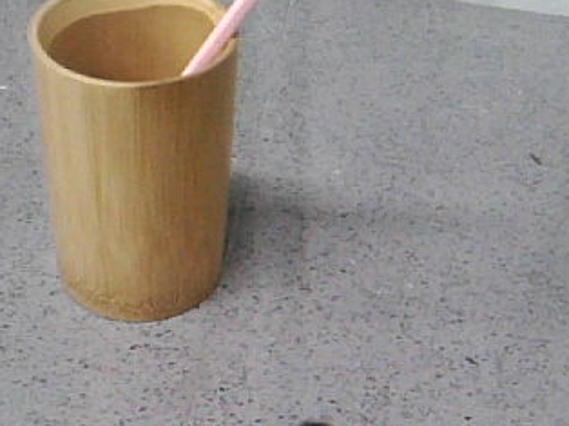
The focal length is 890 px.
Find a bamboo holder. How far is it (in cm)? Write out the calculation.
Pixel: (136, 136)
Opposite edges: (46, 151), (229, 151)
Span in pixels = 229 - 46 = 183 px
True span ~ 7.4 cm
Depth = focal length * true span / span in pixels = 890 * 7.4 / 183 = 36.0 cm
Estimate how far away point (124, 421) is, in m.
0.370
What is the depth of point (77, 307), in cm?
41.3
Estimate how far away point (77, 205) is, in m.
0.370
